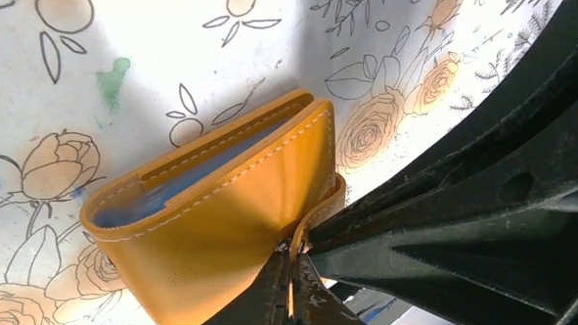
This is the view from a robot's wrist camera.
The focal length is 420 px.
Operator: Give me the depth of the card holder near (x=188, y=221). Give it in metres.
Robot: The card holder near (x=188, y=221) sits about 0.108 m away.
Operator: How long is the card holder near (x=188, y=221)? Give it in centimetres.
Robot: I'd say 7.3 cm.
